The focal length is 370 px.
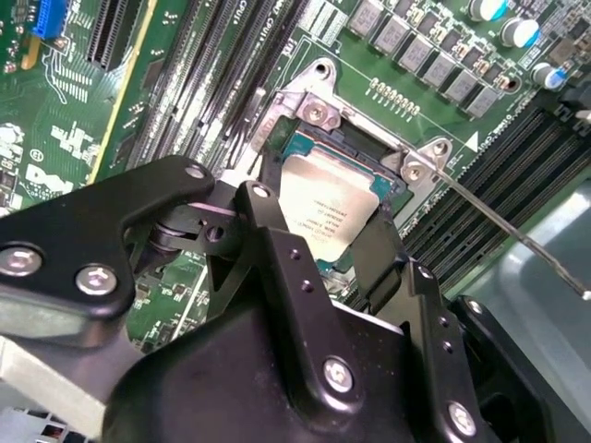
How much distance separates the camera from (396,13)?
119 millimetres

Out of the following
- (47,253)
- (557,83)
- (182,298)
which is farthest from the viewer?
(182,298)

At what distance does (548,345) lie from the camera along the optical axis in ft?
0.456

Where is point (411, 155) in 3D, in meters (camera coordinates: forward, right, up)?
(0.141, 0.045, 0.025)

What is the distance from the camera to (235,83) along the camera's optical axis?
0.431 feet

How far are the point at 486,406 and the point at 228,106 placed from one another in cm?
12.5

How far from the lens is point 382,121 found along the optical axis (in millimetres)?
139

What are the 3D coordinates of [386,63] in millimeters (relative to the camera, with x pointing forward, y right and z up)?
(128, 32, 55)

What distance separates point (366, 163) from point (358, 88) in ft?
0.093

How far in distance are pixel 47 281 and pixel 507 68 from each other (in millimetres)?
149

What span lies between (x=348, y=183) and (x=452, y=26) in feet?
0.209

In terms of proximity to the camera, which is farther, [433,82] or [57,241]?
[433,82]

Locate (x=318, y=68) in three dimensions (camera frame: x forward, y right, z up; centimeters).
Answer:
(13.0, 0.8, 5.4)

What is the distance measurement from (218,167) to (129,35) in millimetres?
55

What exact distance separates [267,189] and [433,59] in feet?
0.234

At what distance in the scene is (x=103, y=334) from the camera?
60 millimetres

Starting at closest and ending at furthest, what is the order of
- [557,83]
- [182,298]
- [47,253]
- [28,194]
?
[47,253]
[557,83]
[28,194]
[182,298]

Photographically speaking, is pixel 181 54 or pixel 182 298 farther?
pixel 182 298

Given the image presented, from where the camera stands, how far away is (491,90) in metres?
0.126

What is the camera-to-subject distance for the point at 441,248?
169 mm

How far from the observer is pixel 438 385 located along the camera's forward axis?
0.239 ft

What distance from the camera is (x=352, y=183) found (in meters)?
0.143

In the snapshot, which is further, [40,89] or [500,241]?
[500,241]
